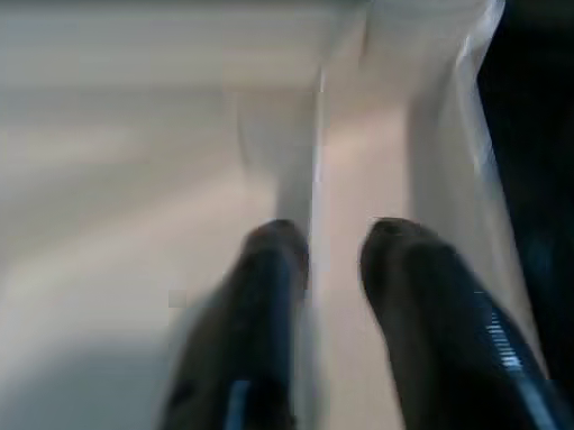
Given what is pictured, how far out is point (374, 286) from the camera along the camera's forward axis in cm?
9.0

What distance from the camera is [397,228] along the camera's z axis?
3.60 inches

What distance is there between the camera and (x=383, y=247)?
86 millimetres

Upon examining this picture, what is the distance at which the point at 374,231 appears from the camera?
97 mm

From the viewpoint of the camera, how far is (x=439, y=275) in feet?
0.22

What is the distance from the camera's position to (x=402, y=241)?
0.08m

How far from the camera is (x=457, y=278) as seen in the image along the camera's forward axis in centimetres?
6.8

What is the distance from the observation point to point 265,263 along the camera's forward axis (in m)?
0.08
